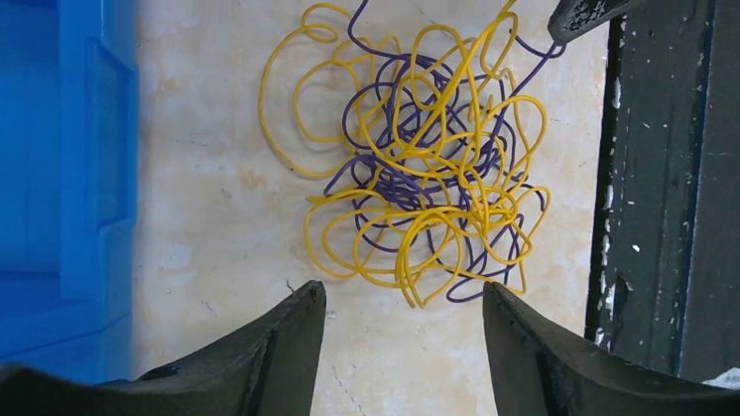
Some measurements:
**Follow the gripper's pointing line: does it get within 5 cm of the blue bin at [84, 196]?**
No

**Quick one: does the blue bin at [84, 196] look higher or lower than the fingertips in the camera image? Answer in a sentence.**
In the camera image, the blue bin at [84, 196] appears higher than the fingertips.

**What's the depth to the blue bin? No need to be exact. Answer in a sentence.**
In camera coordinates, the blue bin has a depth of 16 cm.

